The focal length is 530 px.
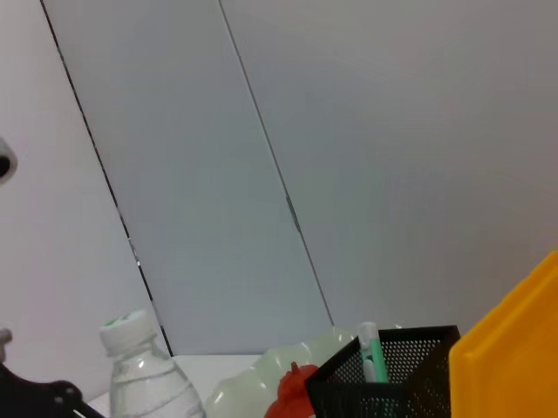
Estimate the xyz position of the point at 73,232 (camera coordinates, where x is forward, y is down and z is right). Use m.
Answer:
(0.905, 0.039, -0.359)

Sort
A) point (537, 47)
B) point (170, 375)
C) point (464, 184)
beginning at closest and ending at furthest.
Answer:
point (170, 375)
point (537, 47)
point (464, 184)

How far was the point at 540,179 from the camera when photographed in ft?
1.543

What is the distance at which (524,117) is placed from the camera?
1.528ft

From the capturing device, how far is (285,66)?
2.047 feet

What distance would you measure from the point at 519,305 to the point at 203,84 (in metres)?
0.535

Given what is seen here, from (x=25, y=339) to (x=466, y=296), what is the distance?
66.6cm

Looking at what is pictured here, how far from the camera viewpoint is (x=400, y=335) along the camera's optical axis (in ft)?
1.169

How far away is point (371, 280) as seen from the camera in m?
0.625

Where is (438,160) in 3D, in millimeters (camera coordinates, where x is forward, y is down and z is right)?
(529, -50, 153)

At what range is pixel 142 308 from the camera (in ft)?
3.145

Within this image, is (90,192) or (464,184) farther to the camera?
(90,192)

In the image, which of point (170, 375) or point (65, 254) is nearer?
point (170, 375)

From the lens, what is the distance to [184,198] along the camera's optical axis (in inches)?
32.36

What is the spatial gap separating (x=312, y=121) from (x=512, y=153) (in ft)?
0.746

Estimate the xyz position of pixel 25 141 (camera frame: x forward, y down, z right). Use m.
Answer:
(0.883, -0.114, -0.429)

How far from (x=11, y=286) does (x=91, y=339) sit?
0.154m

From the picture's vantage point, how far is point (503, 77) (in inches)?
18.42

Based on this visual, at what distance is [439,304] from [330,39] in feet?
1.018

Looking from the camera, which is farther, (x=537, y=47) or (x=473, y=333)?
(x=537, y=47)

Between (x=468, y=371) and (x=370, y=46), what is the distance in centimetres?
37.6

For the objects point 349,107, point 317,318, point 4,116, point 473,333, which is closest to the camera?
point 473,333

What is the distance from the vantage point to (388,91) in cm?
54.4
